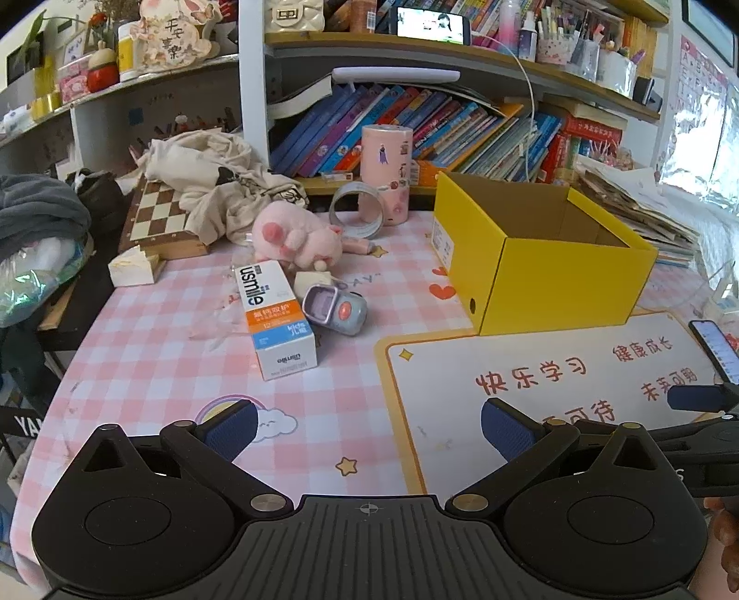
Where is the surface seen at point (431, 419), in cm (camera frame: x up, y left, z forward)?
(-8.4, -5.0, 27.7)

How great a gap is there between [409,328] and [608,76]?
71.8 centimetres

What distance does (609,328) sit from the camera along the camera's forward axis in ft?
1.239

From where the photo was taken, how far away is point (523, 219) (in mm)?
499

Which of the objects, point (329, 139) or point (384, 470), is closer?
point (384, 470)

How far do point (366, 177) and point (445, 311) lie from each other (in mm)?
274

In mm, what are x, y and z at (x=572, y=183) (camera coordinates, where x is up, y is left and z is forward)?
(336, -501, 709)

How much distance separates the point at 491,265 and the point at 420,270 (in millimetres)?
148

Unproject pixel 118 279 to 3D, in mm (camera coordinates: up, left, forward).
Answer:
(57, 368, 401)

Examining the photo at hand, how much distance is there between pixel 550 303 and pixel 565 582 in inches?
13.83

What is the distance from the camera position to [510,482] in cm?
6.3

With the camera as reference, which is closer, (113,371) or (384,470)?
(384,470)

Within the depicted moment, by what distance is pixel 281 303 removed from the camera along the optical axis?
32.5 centimetres

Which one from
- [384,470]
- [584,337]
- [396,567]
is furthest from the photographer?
[584,337]

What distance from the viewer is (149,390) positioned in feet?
0.918

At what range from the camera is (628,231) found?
355 millimetres

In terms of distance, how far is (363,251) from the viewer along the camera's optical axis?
480 mm

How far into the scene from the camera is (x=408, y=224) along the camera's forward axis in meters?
0.574

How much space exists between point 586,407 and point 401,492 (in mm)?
201

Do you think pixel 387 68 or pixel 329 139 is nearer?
pixel 387 68

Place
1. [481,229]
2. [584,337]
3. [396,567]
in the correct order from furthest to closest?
[584,337]
[481,229]
[396,567]

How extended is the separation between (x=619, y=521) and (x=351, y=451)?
0.228m

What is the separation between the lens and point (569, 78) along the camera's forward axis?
1.585 feet
